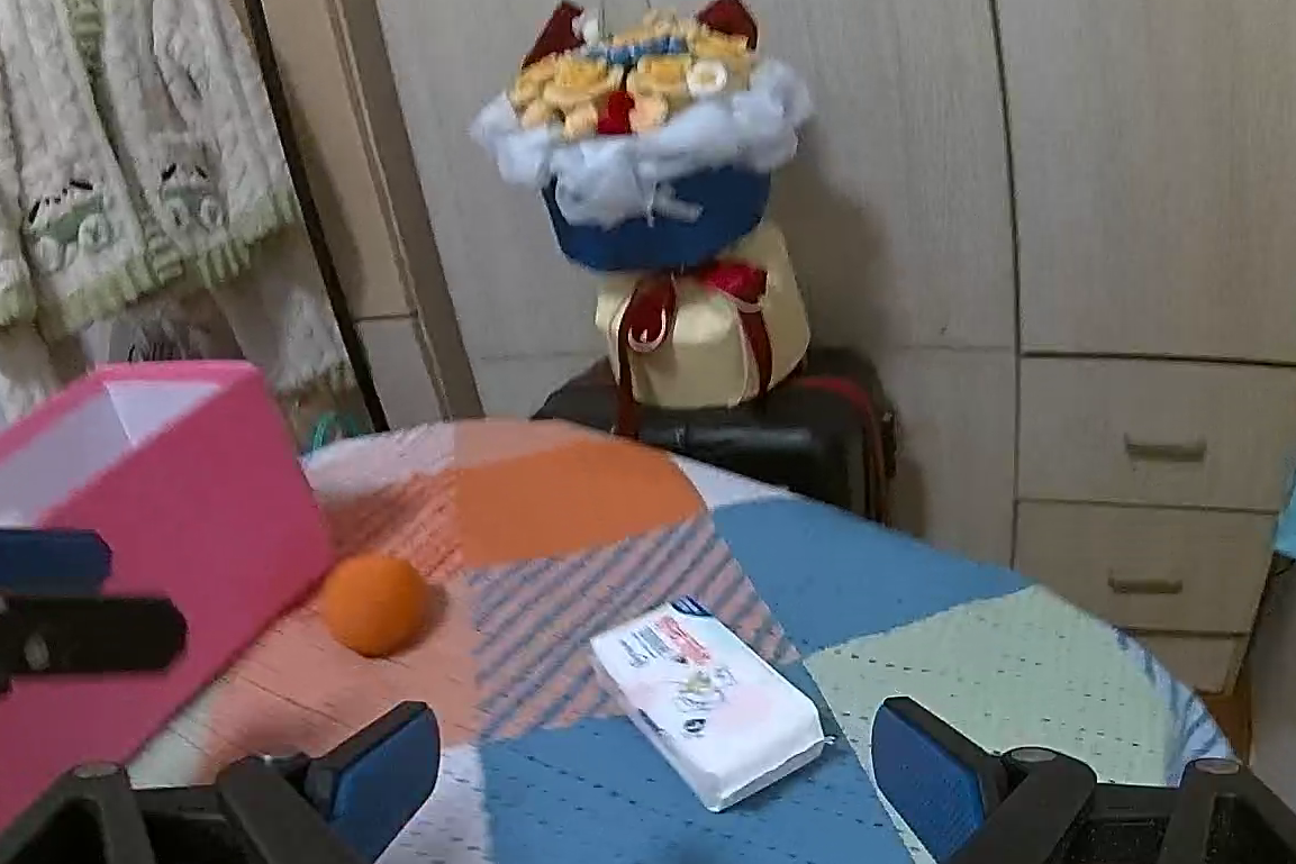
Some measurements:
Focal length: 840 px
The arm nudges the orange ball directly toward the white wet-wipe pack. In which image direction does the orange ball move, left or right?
right
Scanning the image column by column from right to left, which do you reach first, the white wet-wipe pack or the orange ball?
the white wet-wipe pack
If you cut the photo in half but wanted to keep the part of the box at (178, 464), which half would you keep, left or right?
left
